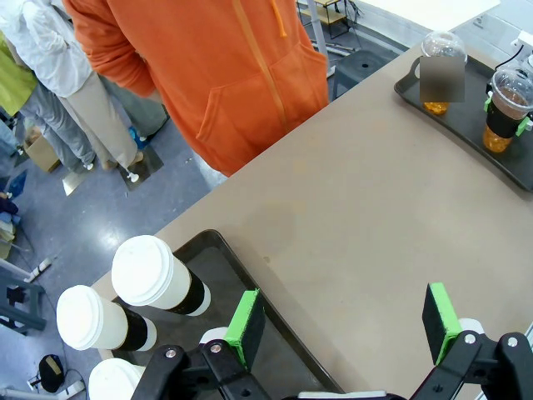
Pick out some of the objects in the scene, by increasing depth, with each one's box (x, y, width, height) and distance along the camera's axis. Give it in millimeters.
1. white paper cup: [88, 358, 58, 42], 282 mm
2. white paper cup: [57, 285, 100, 66], 320 mm
3. white paper cup: [112, 235, 99, 81], 336 mm
4. clear plastic cup: [483, 66, 50, 87], 346 mm
5. black tray: [112, 230, 229, 168], 405 mm
6. clear plastic cup: [421, 31, 47, 84], 441 mm
7. black tray: [394, 57, 139, 135], 529 mm
8. dark gray stool: [333, 50, 53, 49], 1447 mm
9. cardboard box: [24, 135, 36, 37], 2046 mm

